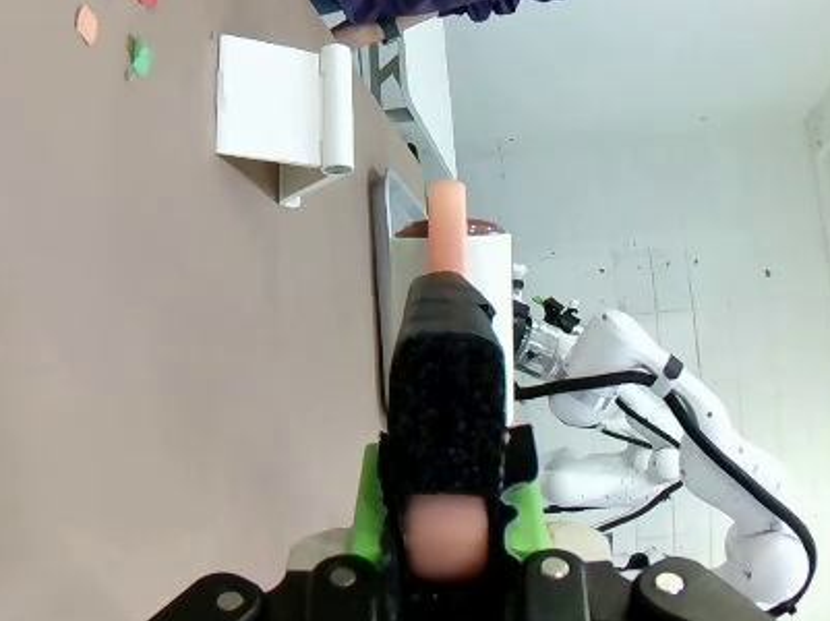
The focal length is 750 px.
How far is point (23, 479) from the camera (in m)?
0.307
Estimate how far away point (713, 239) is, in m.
3.904
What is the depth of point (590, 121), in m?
4.050
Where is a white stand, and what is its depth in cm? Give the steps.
Pixel: (286, 100)
Opposite edges: (218, 119), (353, 124)
Span in pixels = √((353 − 218)² + (124 − 119)²) = 135 px
Actual span ≈ 10.7 cm
Depth = focal length × actual span ÷ span in pixels = 750 × 10.7 ÷ 135 = 59.4 cm
